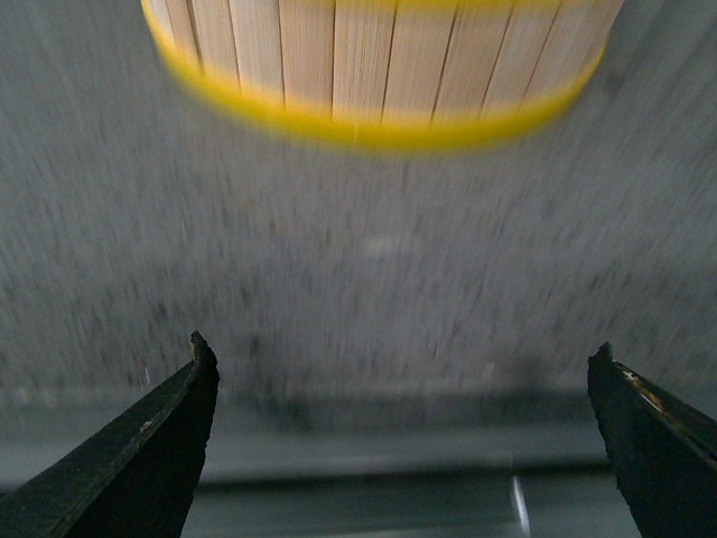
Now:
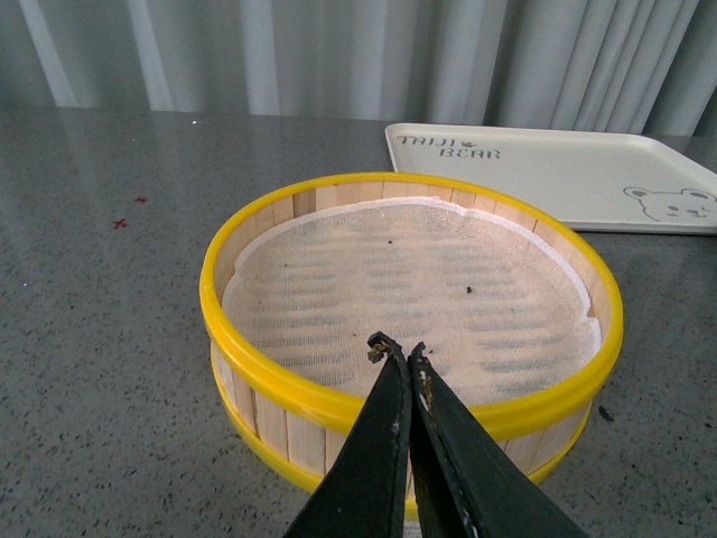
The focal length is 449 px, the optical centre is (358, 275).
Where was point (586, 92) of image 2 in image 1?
out of view
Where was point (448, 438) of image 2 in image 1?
on the gripper
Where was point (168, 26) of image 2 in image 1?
out of view
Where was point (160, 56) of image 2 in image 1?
out of view
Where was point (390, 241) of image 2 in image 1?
out of view
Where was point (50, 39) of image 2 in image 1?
out of view
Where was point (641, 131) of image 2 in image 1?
out of view
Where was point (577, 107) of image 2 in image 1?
out of view
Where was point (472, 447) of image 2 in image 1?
on the gripper
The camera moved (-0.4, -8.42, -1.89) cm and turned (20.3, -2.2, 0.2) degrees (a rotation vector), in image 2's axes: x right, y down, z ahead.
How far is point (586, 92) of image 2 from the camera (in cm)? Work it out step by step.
Match in image 1: out of view, so can't triangulate
Estimated depth ~ 65.8 cm
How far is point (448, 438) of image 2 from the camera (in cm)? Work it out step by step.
Match in image 1: it moves with the camera, so can't triangulate
Estimated depth ~ 7.2 cm
